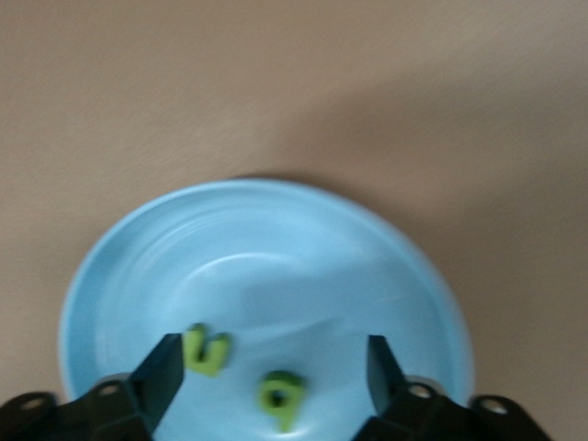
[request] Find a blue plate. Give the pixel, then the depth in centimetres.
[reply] x=276, y=266, 18 cm
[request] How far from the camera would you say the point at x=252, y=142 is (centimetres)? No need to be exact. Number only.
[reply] 17
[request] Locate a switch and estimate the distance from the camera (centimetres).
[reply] no switch visible
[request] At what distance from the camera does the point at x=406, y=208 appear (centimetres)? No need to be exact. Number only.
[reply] 17
